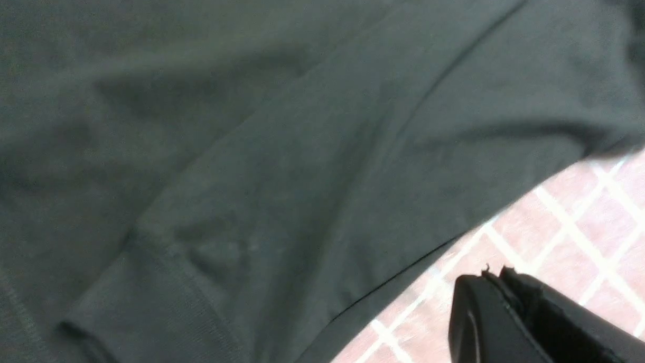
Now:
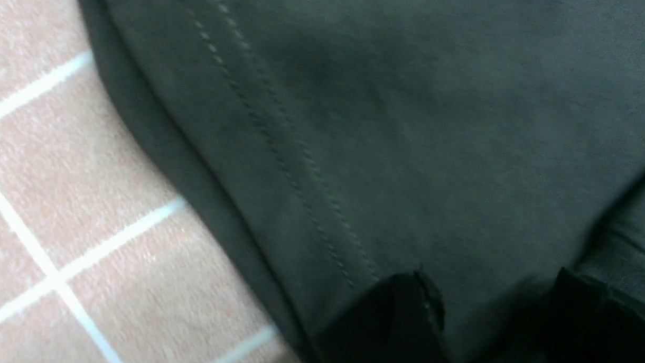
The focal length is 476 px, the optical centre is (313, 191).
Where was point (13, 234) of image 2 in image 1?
out of view
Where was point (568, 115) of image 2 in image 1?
[100, 194]
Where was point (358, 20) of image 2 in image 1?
out of view
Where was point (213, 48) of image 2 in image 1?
out of view
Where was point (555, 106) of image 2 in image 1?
[92, 191]
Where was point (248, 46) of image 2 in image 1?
out of view
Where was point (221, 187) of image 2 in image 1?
out of view
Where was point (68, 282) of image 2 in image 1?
out of view
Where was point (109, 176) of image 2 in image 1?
out of view
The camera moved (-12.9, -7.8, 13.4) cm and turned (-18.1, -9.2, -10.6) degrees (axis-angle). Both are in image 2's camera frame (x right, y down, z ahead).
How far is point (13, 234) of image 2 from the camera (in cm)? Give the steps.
Same point in image 1: out of view, so can't triangulate
Depth by eye ≈ 11.1 cm
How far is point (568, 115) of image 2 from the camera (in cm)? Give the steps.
Same point in image 1: (100, 194)
Lens distortion: small
With the camera's turn undone = (100, 194) rotated by (18.1, 9.2, 10.6) degrees = (194, 10)
Shift in x = 194 - 568 = -374 px
Pixels from centre = 194 - 313 = -119 px
Depth = (focal length × move right - pixels from centre × move ahead) / shift = (476 × (-12.9) - (-119) × 13.4) / (-374) = (-6140.4 - (-1594.6)) / (-374) = -4545.8 / (-374) = 12.2 cm
